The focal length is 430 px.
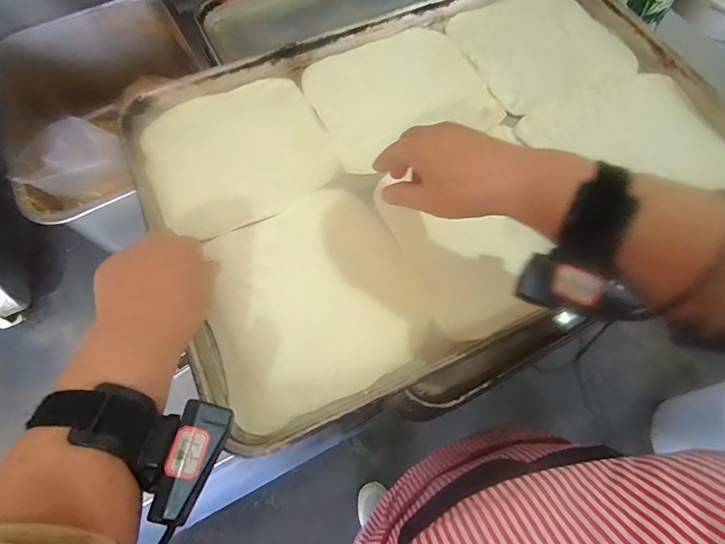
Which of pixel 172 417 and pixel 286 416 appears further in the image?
pixel 286 416

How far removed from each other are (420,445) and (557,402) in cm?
46.2

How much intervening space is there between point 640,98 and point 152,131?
544 mm

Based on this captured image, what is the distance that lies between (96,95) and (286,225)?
528 mm

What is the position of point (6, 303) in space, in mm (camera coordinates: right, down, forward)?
(-439, 39, 538)

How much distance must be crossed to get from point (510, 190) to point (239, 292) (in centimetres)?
24.6

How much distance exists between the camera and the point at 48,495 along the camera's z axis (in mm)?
215

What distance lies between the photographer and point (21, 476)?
22.0 cm

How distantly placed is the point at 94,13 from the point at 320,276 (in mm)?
575

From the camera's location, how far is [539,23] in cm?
54.1

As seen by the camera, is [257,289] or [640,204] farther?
[257,289]

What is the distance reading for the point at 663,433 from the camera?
4.039ft

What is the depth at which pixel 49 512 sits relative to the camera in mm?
211

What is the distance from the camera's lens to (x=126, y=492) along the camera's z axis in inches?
9.69

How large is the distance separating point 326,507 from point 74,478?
3.674 feet

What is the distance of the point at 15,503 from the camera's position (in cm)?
21.0

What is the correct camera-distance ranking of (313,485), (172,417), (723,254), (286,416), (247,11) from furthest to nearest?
(313,485)
(247,11)
(286,416)
(172,417)
(723,254)

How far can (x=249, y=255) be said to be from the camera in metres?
0.405

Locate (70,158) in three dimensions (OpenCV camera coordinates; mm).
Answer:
(-314, -122, 465)

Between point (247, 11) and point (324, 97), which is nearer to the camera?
point (324, 97)

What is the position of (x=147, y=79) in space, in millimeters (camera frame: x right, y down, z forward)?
(-344, -308, 689)

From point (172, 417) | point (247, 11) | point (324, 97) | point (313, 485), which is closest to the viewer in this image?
point (172, 417)

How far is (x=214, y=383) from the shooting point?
1.166ft
